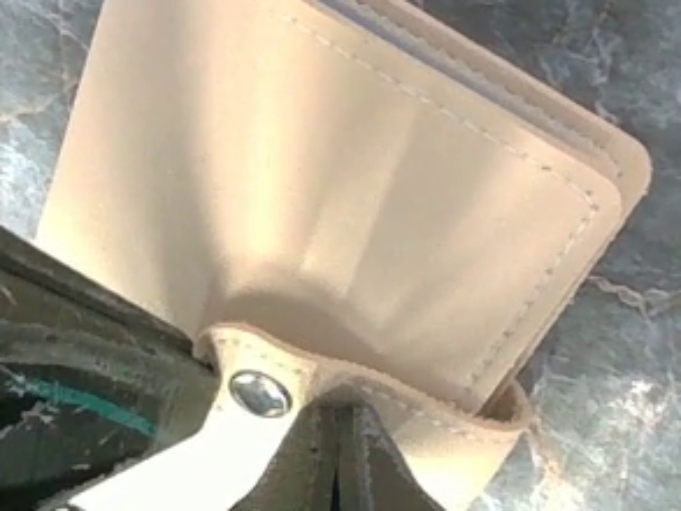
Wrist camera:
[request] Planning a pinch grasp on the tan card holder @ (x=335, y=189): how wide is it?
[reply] 3.0 inches.
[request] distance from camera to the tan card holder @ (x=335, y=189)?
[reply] 5.3 inches.
